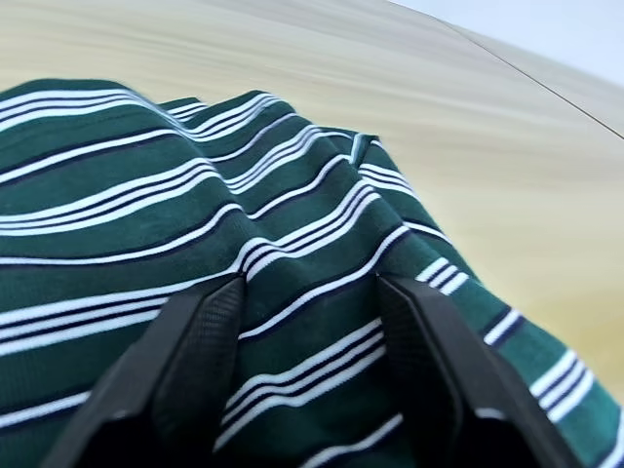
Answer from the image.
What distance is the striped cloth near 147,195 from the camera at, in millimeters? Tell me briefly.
The range from the camera to the striped cloth near 147,195 is 112 mm.

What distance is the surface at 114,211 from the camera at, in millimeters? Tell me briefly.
The range from the camera to the surface at 114,211 is 106 mm.

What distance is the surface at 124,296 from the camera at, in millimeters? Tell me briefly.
The range from the camera to the surface at 124,296 is 87 mm.

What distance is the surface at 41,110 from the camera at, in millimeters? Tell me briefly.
The range from the camera to the surface at 41,110 is 122 mm.

